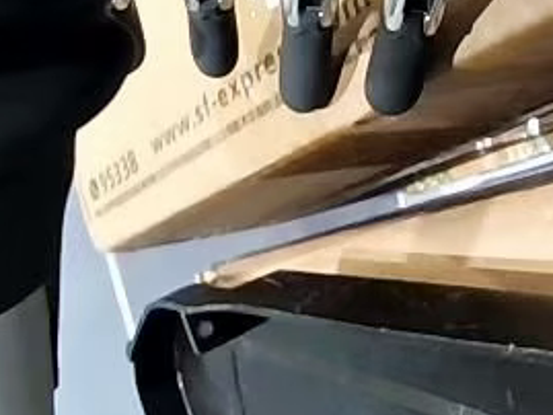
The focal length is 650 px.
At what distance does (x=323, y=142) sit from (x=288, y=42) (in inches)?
1.31

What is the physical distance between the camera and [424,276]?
0.239 meters

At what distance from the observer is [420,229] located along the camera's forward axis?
0.777 ft

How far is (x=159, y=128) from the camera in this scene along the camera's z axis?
0.720 ft

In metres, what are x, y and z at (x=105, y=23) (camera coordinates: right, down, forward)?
(-0.017, -0.018, 0.061)

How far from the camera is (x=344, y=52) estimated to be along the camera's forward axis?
15.9 cm

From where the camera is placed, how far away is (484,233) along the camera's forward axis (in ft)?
0.711

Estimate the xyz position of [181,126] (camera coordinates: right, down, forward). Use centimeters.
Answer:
(-3.1, -2.7, 21.1)

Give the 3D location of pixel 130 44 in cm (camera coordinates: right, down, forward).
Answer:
(-1.5, -1.7, 6.6)

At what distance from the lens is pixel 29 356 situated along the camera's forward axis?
2.95 inches

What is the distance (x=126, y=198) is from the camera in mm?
241

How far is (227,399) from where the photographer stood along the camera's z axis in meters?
0.355

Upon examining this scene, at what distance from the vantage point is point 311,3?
0.137m
